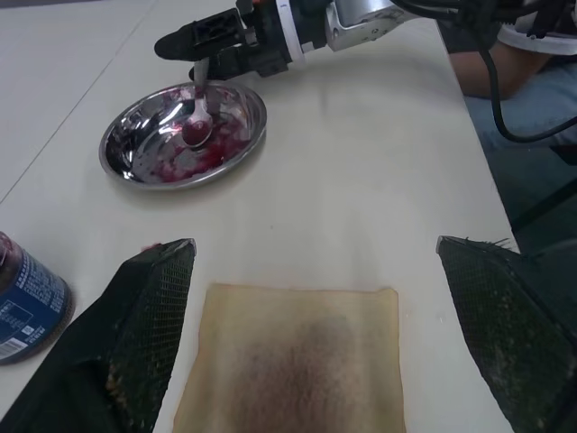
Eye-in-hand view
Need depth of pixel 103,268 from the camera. About 24.9 centimeters
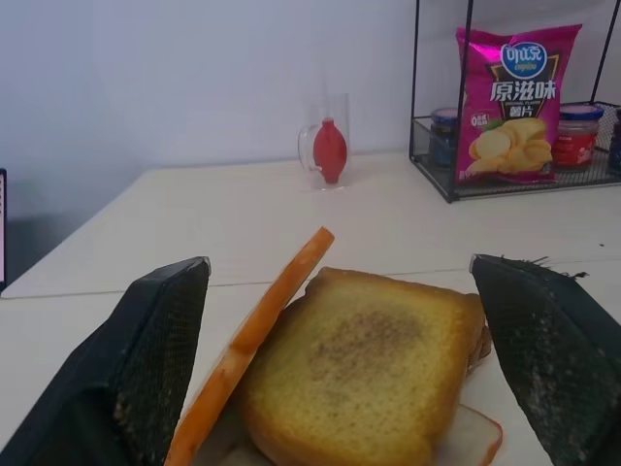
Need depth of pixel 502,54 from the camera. About 44.6 centimeters
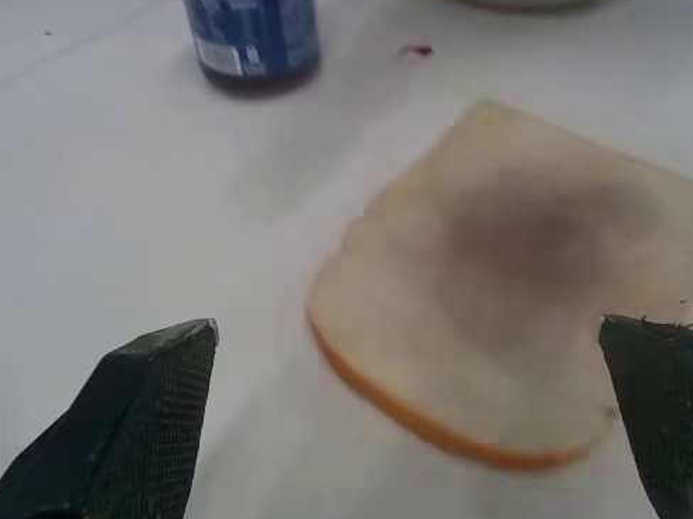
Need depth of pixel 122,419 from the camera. About 6.6 centimeters
